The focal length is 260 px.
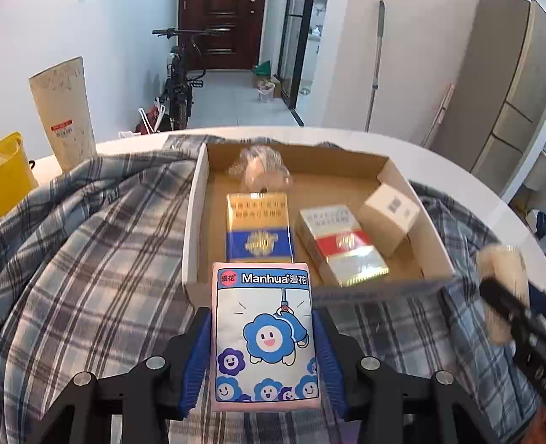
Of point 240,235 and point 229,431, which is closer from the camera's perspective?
point 229,431

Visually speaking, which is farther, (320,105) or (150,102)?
(150,102)

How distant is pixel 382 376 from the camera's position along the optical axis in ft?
0.22

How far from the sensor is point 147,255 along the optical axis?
0.721 feet

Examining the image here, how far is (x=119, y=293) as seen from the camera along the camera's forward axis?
0.616 ft

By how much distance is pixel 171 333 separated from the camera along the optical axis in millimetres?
173

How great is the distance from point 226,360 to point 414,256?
0.24m

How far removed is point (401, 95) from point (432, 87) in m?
0.29

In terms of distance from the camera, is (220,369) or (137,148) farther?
(137,148)

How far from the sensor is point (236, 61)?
11.106ft

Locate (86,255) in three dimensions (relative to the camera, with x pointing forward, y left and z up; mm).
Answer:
(201, 181, -29)

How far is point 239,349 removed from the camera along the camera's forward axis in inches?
3.92

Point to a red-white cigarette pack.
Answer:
(341, 244)

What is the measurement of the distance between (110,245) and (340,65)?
1.46 metres

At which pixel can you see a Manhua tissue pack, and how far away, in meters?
[265, 337], 0.104 meters

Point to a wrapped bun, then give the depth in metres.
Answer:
(261, 167), 0.244 metres

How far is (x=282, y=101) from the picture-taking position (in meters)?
2.62

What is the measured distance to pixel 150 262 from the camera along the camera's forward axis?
0.705 ft

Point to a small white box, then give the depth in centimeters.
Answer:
(390,211), 23.4 centimeters

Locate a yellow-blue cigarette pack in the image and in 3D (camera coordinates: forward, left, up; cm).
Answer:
(258,228), at (20.5, 1.2, -0.5)

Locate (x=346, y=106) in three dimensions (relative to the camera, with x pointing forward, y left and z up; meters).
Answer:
(1.408, -0.441, 0.698)

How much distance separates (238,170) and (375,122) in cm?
152.6

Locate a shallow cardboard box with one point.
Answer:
(196, 211)
